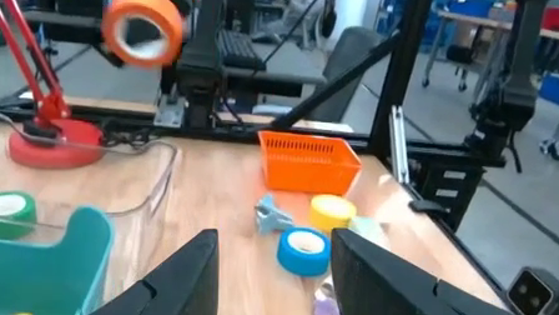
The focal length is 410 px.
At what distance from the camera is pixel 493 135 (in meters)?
0.87

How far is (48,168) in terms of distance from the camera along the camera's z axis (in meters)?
0.56

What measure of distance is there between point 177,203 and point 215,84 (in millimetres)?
274

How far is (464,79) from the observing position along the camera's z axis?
202.96 inches

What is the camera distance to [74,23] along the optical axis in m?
0.95

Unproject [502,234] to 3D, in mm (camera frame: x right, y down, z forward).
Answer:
(1240, 434, 2390)

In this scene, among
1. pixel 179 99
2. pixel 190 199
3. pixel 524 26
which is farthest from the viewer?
pixel 179 99

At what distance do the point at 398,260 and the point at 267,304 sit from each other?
34.3cm

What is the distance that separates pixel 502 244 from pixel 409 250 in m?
2.05

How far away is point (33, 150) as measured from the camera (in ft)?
1.83

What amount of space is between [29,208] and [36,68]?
253mm

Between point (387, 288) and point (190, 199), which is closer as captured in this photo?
point (387, 288)

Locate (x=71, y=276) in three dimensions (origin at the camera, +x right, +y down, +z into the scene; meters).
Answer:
(-0.169, 0.097, 0.308)

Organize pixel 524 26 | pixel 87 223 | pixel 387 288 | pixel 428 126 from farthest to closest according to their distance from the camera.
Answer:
pixel 428 126 > pixel 524 26 > pixel 87 223 > pixel 387 288

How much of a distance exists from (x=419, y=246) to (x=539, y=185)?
10.054 feet

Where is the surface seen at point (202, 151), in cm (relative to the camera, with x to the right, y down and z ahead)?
(-13.8, -1.0, 70.7)

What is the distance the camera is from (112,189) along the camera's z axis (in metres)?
0.54

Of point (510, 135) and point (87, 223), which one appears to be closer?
point (87, 223)

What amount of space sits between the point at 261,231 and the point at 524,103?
1.937 ft

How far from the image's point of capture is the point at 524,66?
30.63 inches

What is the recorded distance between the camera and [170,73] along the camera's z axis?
1.01 m

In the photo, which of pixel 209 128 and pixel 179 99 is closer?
pixel 209 128

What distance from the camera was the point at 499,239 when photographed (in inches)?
91.66
